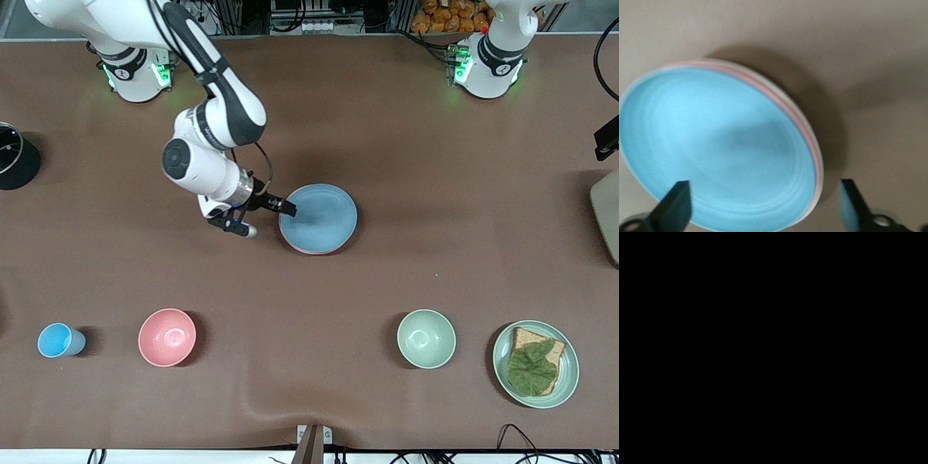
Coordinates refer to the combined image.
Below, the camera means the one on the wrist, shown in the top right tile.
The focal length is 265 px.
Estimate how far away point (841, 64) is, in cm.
21.3
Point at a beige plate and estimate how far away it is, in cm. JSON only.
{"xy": [812, 145], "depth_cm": 20.6}
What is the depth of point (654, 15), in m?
0.253
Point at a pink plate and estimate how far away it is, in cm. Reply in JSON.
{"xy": [804, 128], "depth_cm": 20.4}
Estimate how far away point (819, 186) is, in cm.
21.8
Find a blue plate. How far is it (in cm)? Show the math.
Position in the image: (717, 148)
Edges: (625, 92), (807, 208)
Apparent span = √((807 − 625)² + (208 − 92)²) = 216 px
True span ≈ 19.6 cm
Depth = focal length × true span / apparent span = 265 × 19.6 / 216 = 24.0 cm
